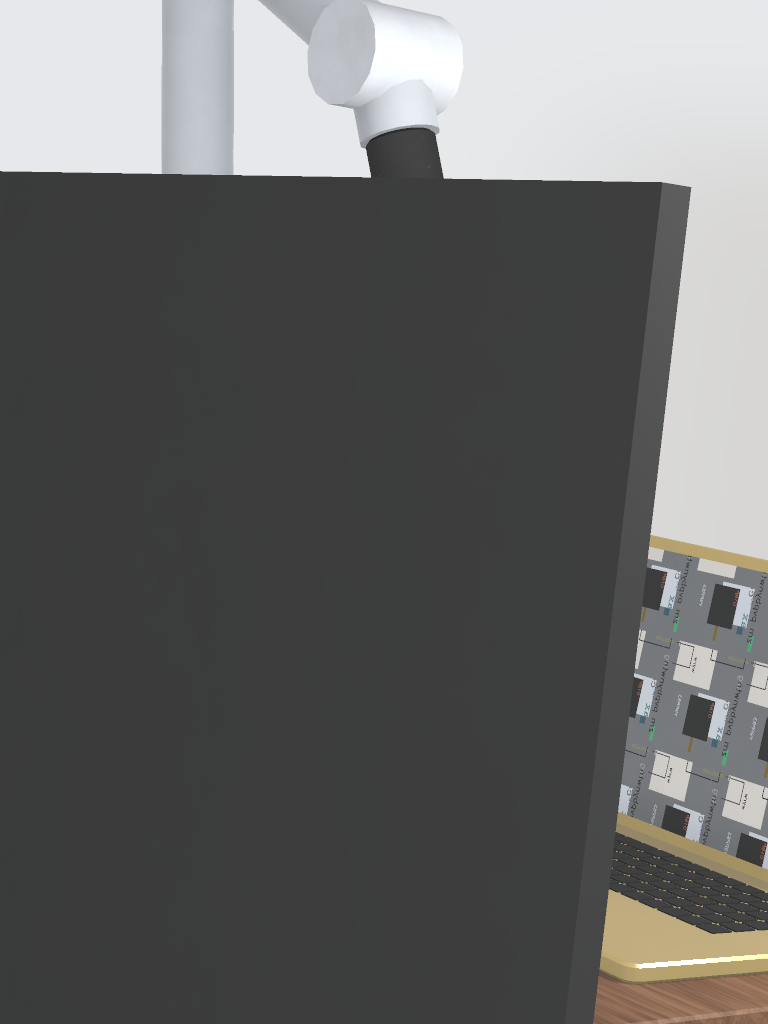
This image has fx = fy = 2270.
<question>Camera distance of the laptop at (694, 775)?</question>
<answer>5.4 ft.</answer>
<question>Looking at this photo, what's the depth of point (202, 167)?</question>
<answer>7.2 ft.</answer>
<question>Depth-wise, point (670, 712) or point (261, 715): which comes first?</question>
<answer>Point (261, 715).</answer>
<question>please estimate depth for point (662, 815)</question>
<answer>5.4 ft.</answer>
<question>Please report the distance between the lens and point (265, 727).</question>
<answer>4.7 ft.</answer>
